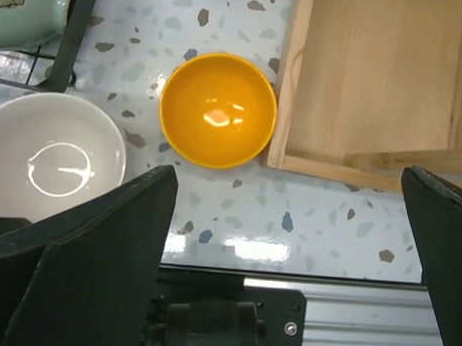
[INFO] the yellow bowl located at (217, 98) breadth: 10.9 centimetres.
